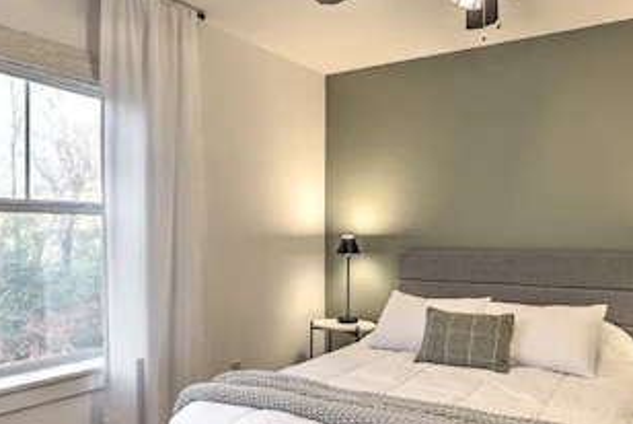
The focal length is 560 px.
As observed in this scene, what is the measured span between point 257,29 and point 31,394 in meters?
2.60

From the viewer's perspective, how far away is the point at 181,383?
3.38 m

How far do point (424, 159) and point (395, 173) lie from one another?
10.7 inches

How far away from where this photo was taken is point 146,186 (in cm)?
326

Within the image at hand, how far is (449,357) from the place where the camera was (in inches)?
121

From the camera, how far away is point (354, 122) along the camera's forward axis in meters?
4.79

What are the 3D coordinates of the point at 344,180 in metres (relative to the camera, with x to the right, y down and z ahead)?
(0.26, -0.27, 4.84)

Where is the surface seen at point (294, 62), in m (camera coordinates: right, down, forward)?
(-0.15, -1.19, 4.61)

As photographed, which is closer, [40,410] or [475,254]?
[40,410]

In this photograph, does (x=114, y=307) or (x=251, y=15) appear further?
(x=251, y=15)

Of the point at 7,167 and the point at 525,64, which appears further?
the point at 525,64

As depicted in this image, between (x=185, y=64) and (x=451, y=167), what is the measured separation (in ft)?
6.69

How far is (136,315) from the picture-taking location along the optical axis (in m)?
3.18

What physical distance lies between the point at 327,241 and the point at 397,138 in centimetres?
110

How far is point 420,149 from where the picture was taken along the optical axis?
4.42 metres

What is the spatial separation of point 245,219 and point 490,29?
215 centimetres

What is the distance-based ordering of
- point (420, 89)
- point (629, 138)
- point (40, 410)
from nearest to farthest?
point (40, 410), point (629, 138), point (420, 89)

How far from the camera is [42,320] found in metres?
3.04

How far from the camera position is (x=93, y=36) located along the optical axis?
3.18 metres

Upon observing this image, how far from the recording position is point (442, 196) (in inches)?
169

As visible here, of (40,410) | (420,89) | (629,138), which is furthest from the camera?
(420,89)

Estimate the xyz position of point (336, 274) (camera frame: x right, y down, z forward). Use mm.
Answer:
(190, 553, 4873)

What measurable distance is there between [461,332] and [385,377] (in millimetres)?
570
